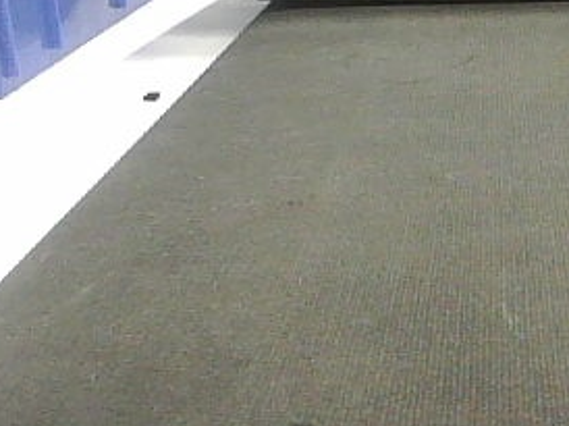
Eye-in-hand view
The distance separating the surface at (84,350) and the surface at (368,5) is roughly 69cm.
Of the surface at (451,188) and the surface at (482,364), nearest the camera position is the surface at (482,364).
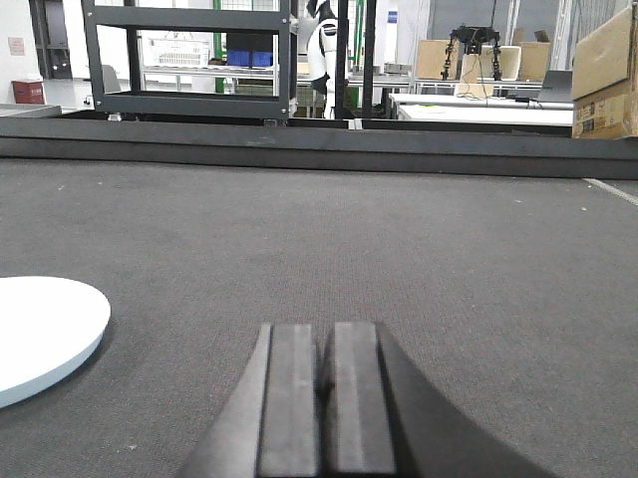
The distance separating the surface at (107,414) and the surface at (208,415) is roughly 6cm.
Of the surface at (465,207) and the surface at (208,415), nearest the camera position is the surface at (208,415).
